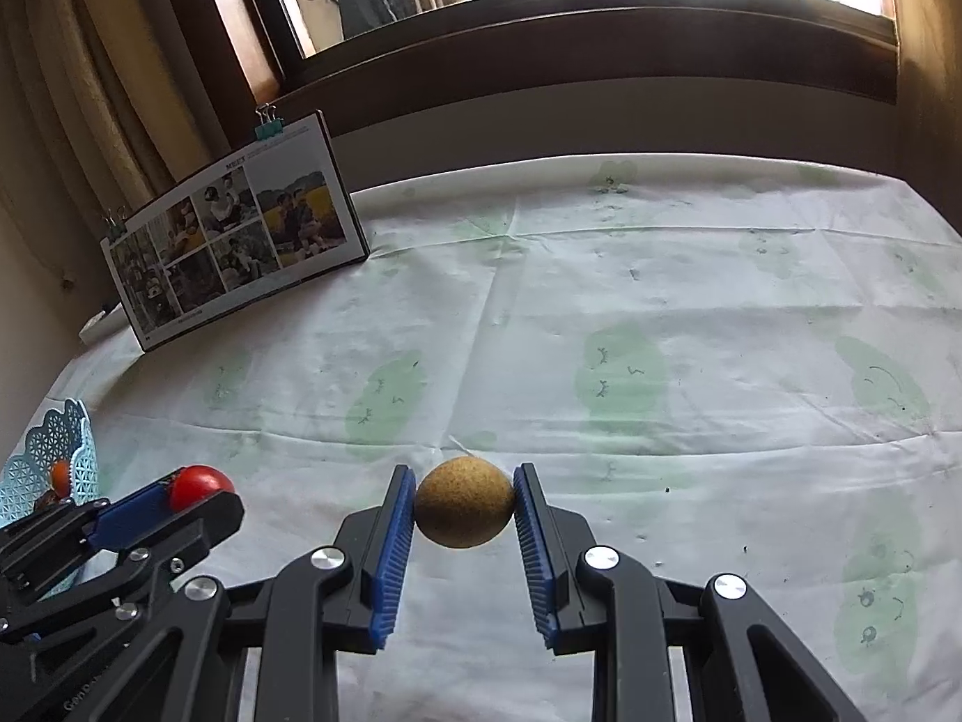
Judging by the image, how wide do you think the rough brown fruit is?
1.0 inches
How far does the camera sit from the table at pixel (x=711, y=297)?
8.5 inches
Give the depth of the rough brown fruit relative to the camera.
4.3 inches
